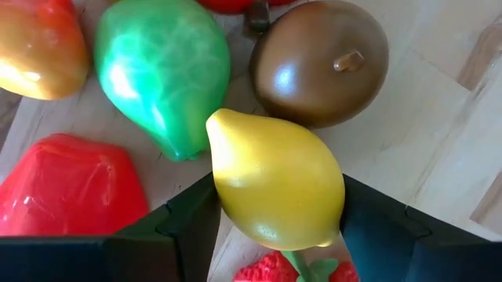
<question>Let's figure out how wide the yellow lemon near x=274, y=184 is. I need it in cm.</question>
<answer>4 cm wide.</answer>
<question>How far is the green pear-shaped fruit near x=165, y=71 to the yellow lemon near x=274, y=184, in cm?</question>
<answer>roughly 5 cm</answer>
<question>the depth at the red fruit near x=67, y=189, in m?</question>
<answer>I'd estimate 0.09 m.</answer>
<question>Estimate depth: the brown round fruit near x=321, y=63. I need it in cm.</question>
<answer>Roughly 8 cm.</answer>
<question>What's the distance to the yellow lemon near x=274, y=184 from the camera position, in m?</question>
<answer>0.08 m.</answer>
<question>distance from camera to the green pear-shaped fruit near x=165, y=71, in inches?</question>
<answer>It's roughly 3 in from the lens.</answer>
